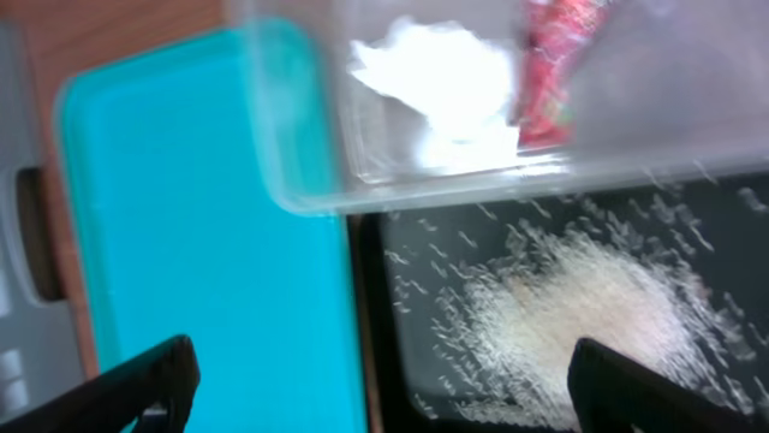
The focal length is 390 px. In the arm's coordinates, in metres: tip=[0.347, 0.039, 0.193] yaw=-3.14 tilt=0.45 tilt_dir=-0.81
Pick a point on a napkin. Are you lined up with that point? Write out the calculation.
Napkin: at (439, 77)
Spot straight below the gripper: (468, 236)
Offset right in the image ≈ -0.020 m
Offset up in the image ≈ 0.108 m
Image right, in the arm's axes = (cos(yaw), sin(yaw)) = (cos(-3.14), sin(-3.14)) = (-1.000, -0.002)
Image up, in the arm's axes = (-sin(yaw), cos(yaw)) = (0.002, -1.000)
Move = offset right · image right + offset up · image up = -0.020 · (-1.000, -0.002) + 0.108 · (0.002, -1.000) = (0.020, -0.108) m
Target = tip + move = (0.347, 0.039) + (0.020, -0.108) = (0.367, -0.069) m
Distance to move = √(0.020² + (-0.108)²) = 0.110 m
Lined up (within 0.02 m)? 0.110 ≥ 0.02, so no
